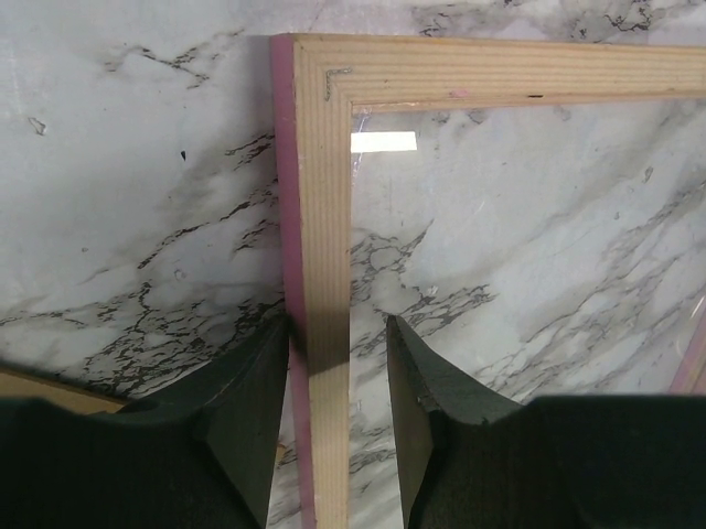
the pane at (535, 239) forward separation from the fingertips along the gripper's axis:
2 in
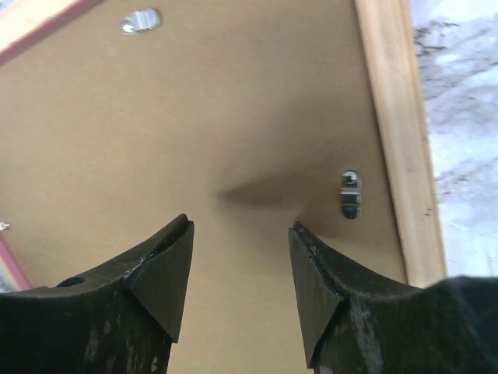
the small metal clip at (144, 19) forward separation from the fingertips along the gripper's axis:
3 in
